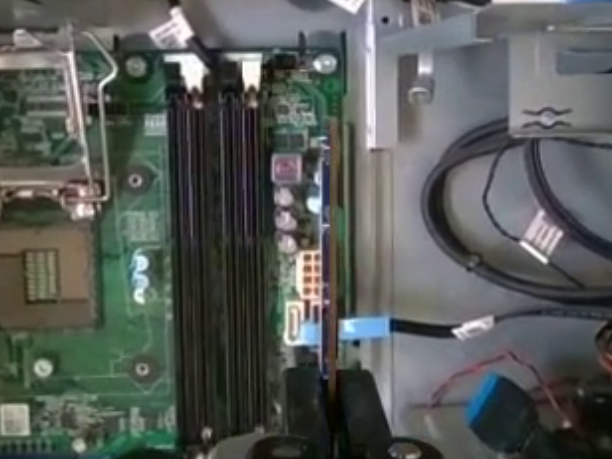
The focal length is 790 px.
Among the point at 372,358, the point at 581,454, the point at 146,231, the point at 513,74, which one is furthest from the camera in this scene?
the point at 372,358

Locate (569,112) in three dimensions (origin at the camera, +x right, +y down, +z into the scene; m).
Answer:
(0.087, -0.039, 0.262)

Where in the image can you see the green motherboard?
[136, 358]

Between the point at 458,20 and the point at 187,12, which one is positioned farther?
the point at 187,12

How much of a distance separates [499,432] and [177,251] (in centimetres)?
13.3

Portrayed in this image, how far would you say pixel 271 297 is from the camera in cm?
30.6

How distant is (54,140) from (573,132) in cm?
18.7

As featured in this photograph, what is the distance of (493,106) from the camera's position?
1.034 ft

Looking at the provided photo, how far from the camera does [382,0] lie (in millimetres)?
296

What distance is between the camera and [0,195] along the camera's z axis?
0.290 metres

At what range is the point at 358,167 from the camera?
31.4cm

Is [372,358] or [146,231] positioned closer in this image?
[146,231]

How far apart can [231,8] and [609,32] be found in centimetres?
13.7

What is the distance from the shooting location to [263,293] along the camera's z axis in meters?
0.305

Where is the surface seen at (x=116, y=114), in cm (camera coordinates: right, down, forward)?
(-7.2, -4.4, 29.2)

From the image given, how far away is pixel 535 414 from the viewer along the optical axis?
281 mm

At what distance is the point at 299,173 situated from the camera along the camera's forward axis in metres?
0.294

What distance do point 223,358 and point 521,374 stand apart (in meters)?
0.123
